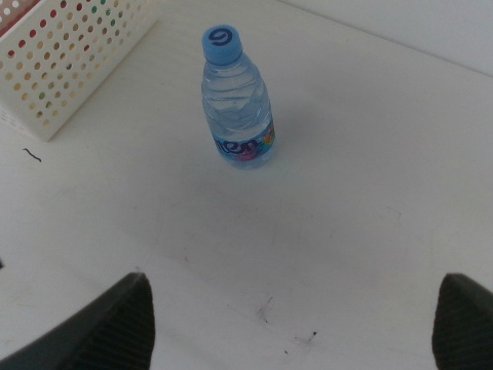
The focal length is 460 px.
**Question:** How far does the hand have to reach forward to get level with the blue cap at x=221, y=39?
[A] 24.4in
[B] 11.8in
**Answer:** [B] 11.8in

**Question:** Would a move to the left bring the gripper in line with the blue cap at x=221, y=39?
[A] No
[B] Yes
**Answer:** [B] Yes

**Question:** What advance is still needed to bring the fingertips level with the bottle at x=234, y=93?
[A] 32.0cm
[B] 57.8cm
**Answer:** [A] 32.0cm

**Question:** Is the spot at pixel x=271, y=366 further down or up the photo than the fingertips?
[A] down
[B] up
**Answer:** [A] down

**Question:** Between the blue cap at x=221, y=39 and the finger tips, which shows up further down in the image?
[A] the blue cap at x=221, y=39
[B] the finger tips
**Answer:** [B] the finger tips

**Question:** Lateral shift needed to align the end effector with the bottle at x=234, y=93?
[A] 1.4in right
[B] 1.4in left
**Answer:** [B] 1.4in left

